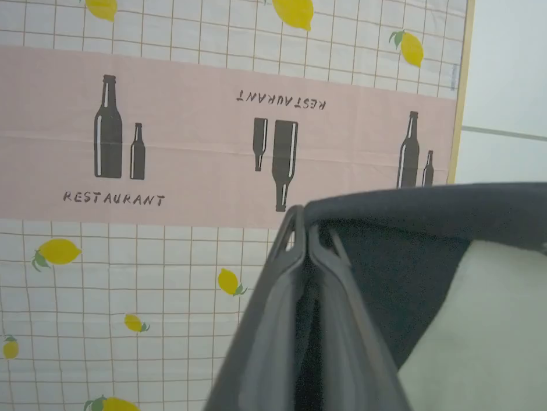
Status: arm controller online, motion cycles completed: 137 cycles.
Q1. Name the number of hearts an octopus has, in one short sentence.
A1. An octopus has three hearts.

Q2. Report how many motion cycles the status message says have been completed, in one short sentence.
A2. The arm has completed 137 cycles.

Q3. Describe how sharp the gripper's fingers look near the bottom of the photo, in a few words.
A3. blurry and out of focus

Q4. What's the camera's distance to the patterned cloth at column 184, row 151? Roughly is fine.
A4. 0.54m

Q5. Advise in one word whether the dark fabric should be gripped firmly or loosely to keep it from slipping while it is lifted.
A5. firmly

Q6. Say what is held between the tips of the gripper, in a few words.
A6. a dark piece of fabric

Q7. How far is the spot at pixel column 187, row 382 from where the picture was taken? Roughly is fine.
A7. 0.62m

